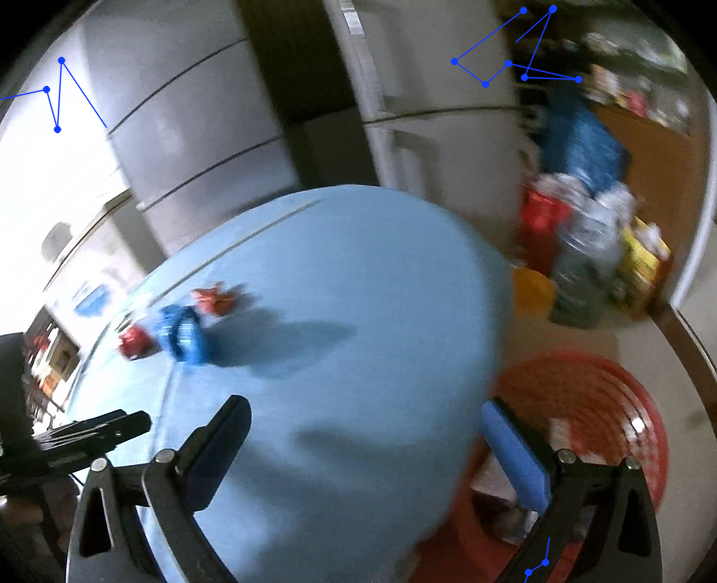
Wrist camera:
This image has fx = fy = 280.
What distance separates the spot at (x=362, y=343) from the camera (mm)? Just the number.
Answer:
252
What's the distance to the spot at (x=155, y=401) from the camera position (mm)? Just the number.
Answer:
268
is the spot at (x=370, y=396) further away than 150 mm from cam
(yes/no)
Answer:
Yes.
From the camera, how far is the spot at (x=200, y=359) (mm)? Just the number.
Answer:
262
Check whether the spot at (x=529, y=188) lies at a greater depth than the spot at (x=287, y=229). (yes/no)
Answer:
Yes.
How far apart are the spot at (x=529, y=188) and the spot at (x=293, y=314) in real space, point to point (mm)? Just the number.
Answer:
994
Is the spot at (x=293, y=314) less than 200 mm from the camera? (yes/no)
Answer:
No.
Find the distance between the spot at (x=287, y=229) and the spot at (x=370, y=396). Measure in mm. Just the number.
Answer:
399
